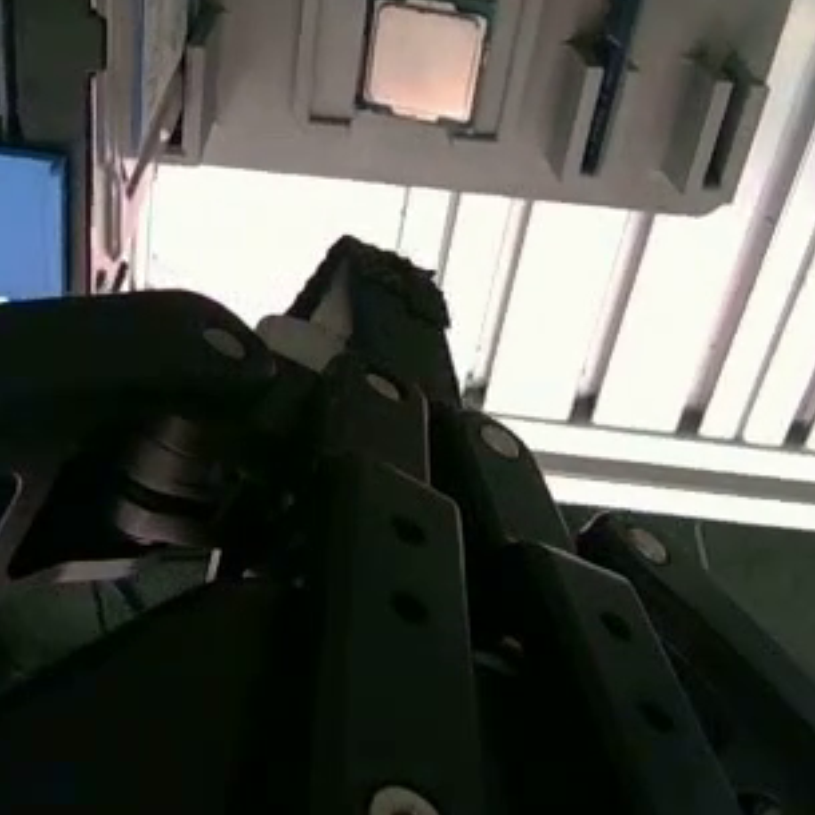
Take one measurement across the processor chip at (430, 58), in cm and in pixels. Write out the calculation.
Actual span ≈ 3.2 cm
Endpoints: (368, 50), (479, 66)
Span in pixels = √((479 - 368)² + (66 - 50)²) = 112 px
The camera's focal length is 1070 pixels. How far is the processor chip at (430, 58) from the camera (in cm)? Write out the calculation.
Distance from the camera = focal length × actual span / span in pixels = 1070 × 3.2 / 112 = 30.6 cm
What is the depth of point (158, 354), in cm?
10.5
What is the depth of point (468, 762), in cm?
7.2
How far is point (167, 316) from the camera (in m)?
0.110
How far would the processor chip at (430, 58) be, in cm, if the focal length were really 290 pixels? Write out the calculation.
Distance from the camera = focal length × actual span / span in pixels = 290 × 3.2 / 112 = 8.3 cm
